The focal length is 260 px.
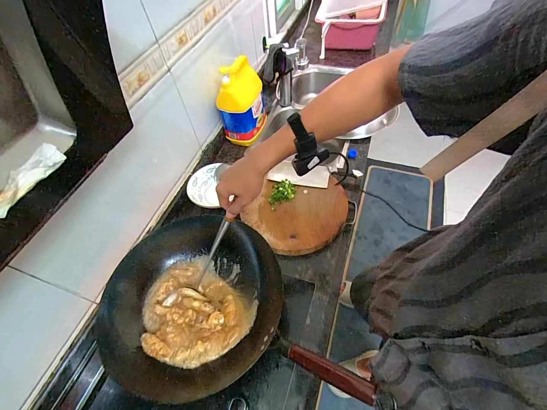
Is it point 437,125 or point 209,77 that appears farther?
point 209,77

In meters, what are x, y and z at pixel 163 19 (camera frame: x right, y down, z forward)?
(-0.516, -0.874, 1.245)

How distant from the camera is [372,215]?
5.970 feet

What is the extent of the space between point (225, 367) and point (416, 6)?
2.739 metres

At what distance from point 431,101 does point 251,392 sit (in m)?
0.682

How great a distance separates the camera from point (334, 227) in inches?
32.28

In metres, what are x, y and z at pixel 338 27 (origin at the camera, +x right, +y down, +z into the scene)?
(0.363, -0.997, 1.485)

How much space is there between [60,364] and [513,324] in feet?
2.914

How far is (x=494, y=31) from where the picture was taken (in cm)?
24.2

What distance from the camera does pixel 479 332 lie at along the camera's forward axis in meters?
0.272

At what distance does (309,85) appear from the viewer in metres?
1.579

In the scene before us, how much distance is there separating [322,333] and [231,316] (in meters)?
0.246

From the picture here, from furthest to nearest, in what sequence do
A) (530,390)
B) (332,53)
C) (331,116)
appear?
(332,53) → (331,116) → (530,390)

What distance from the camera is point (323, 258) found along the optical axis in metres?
0.798

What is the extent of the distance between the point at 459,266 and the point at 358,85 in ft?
0.909

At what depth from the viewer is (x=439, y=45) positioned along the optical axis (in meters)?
0.301

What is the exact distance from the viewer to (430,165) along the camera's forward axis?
312 mm

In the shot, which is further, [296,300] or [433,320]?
[296,300]

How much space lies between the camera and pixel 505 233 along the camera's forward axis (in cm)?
24.1

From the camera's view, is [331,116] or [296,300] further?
[296,300]

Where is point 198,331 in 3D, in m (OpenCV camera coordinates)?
(-0.170, 0.288, 0.601)

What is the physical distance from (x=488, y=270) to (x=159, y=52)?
82.4 cm

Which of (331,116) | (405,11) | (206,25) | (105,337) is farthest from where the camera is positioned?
(405,11)
